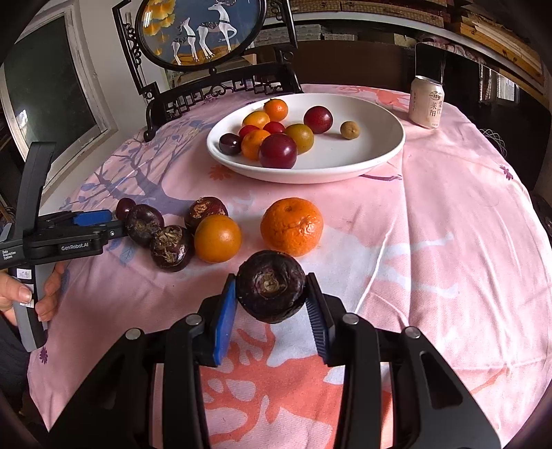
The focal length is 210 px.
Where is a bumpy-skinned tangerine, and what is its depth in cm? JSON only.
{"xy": [292, 226], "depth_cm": 13.9}
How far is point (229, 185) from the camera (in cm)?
22.4
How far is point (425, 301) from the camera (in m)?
0.111
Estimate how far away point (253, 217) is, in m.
0.190
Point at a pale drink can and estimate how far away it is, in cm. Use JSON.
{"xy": [428, 104], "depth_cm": 23.9}
